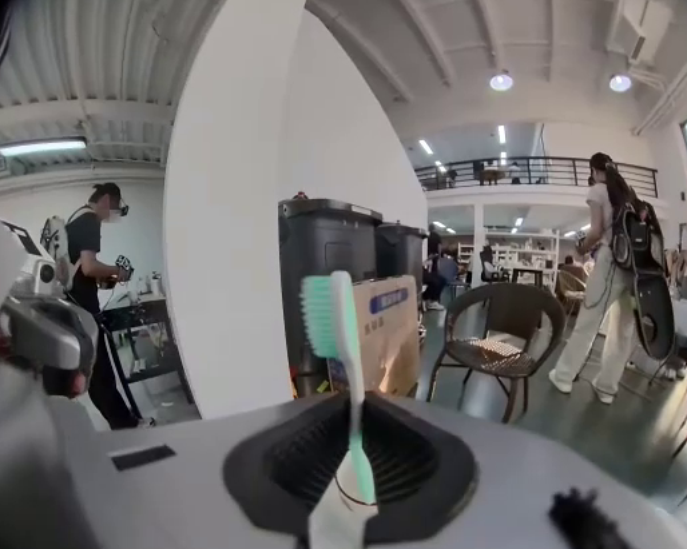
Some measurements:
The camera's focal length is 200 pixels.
Which is further into the scene, the spot at pixel (469,131) or the spot at pixel (364,353)?
A) the spot at pixel (364,353) B) the spot at pixel (469,131)
B) the spot at pixel (469,131)
What's the length of the vector from the spot at pixel (316,183) to the spot at pixel (393,116)?
A) 5.1 m B) 10.9 m
A) 5.1 m
How far is it from the spot at pixel (489,273) over to the spot at pixel (469,131)?
A) 2.1 m B) 4.2 m
B) 4.2 m
How far is the spot at pixel (190,374) from where the picture was taken? Roughly is fine.
0.3 m
Depth of the spot at pixel (393,116) from the viewer?
A) 4.7 m B) 3.4 m C) 2.4 m
A) 4.7 m
Range to the spot at pixel (489,273)?
A) 12.3 m B) 2.9 m C) 1.4 m D) 6.0 m
B) 2.9 m
Could you tell me how far apart the spot at pixel (517,142) and the spot at pixel (364,353) really are?
A) 6.6 m B) 13.2 m
A) 6.6 m
Give the depth of the spot at pixel (316,183) relative to the camera.
A) 0.7 m B) 1.5 m
B) 1.5 m
